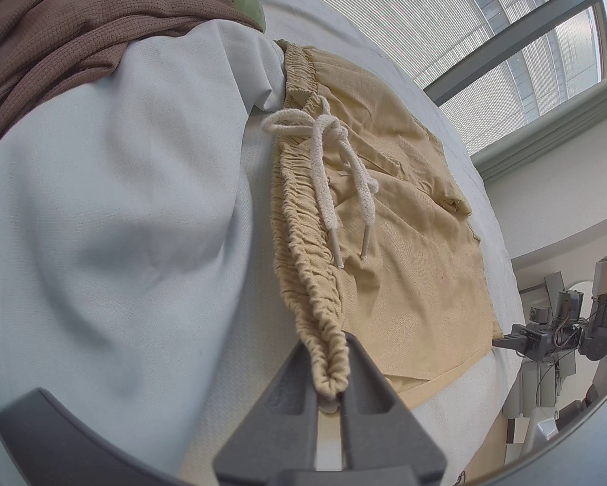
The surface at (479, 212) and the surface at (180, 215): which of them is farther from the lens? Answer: The surface at (479, 212) is further away.
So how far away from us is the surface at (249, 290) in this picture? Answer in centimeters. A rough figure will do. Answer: Roughly 11 cm.
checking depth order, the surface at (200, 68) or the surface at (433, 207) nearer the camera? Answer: Pretty sure it's the surface at (200, 68).
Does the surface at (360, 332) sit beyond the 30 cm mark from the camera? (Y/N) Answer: N.
